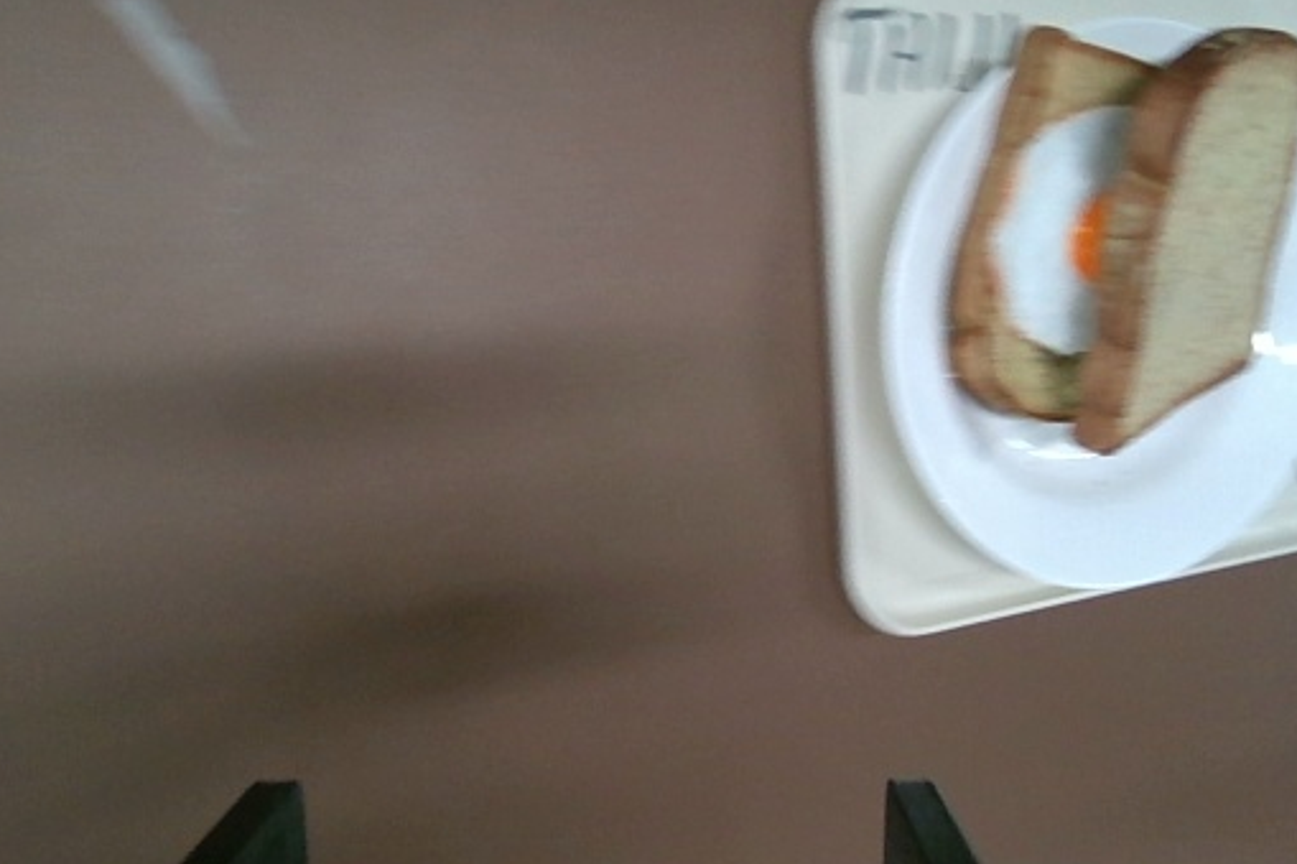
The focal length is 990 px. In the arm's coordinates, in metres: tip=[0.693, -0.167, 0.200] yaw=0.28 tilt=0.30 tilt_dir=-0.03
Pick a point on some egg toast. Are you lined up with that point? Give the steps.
Egg toast: pixel (1030, 294)
Going straight down, the gripper lands at: (471, 510)
Gap right in the image ≈ 0.212 m
Gap up in the image ≈ 0.071 m
Image right, in the arm's axes = (cos(yaw), sin(yaw)) = (cos(0.28), sin(0.28)) = (0.961, 0.276)
Image up, in the arm's axes = (-sin(yaw), cos(yaw)) = (-0.276, 0.961)
Move = gap right × image right + gap up × image up = 0.212 × (0.961, 0.276) + 0.071 × (-0.276, 0.961) = (0.184, 0.127) m
Goal = tip + move = (0.693, -0.167) + (0.184, 0.127) = (0.877, -0.040) m
Distance to move = √(0.184² + 0.127²) = 0.224 m
Lined up (within 0.02 m)? 0.224 ≥ 0.02, so no
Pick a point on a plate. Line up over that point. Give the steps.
Plate: pixel (1109, 523)
Going straight down, the gripper lands at: (471, 510)
Gap right in the image ≈ 0.277 m
Gap up in the image ≈ -0.033 m
Image right, in the arm's axes = (cos(yaw), sin(yaw)) = (cos(0.28), sin(0.28)) = (0.961, 0.276)
Image up, in the arm's axes = (-sin(yaw), cos(yaw)) = (-0.276, 0.961)
Move = gap right × image right + gap up × image up = 0.277 × (0.961, 0.276) + (-0.033) × (-0.276, 0.961) = (0.275, 0.045) m
Goal = tip + move = (0.693, -0.167) + (0.275, 0.045) = (0.968, -0.122) m
Distance to move = √(0.275² + 0.045²) = 0.279 m
Already lined up (within 0.02 m)? 0.279 ≥ 0.02, so no
